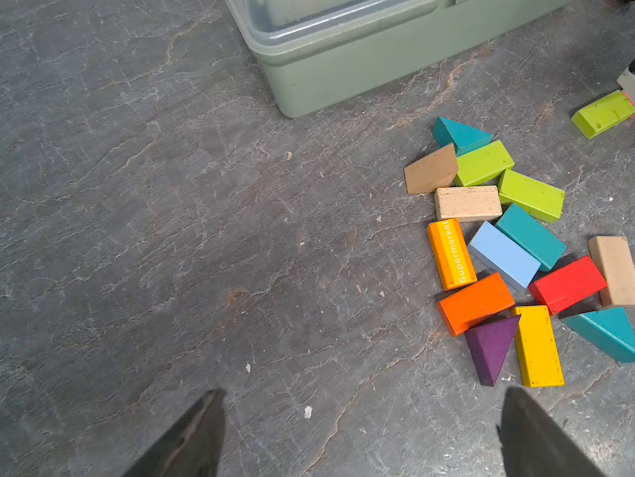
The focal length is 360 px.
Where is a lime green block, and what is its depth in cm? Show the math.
Location: (541, 199)
Edges: (498, 184), (562, 209)
Span in pixels = sqrt((562 - 498)^2 + (209 - 184)^2) = 69 px
Actual span ≈ 6.3 cm
Distance = focal length * actual span / span in pixels = 360 * 6.3 / 69 = 32.9 cm
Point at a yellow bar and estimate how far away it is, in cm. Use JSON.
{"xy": [445, 230], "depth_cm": 33.2}
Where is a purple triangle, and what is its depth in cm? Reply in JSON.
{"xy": [492, 338], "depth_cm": 28.5}
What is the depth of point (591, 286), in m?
0.32
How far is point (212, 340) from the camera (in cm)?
30.5
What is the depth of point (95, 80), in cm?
39.8
